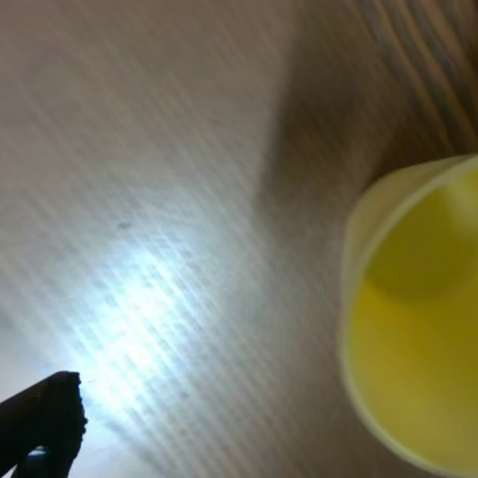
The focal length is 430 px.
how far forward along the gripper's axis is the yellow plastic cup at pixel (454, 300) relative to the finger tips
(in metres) Looks like 0.076 meters.
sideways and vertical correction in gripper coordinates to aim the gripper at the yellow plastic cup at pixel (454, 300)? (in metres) Shift 0.072 meters right and 0.027 meters down.
